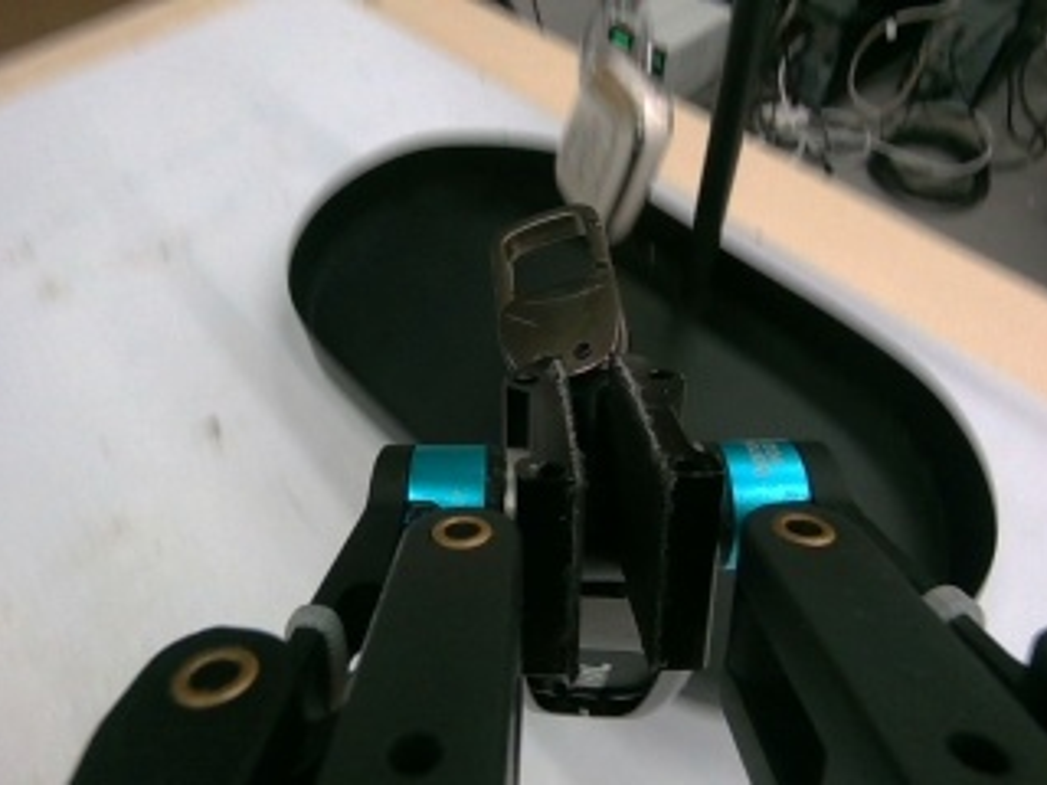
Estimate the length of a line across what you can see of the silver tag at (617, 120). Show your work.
Physical size ≈ 3.3 cm
Endpoints: (573, 110), (669, 133)
Size in the image = √((669 - 573)² + (133 - 110)²) = 99 px
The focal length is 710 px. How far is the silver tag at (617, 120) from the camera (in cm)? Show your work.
Depth = focal length · physical size / size in the image = 710 · 3.3 / 99 = 23.7 cm
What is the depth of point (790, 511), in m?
0.074
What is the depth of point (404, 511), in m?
0.086
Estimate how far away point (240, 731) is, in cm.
5.1
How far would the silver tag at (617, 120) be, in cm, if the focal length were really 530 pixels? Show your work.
Depth = focal length · physical size / size in the image = 530 · 3.3 / 99 = 17.7 cm
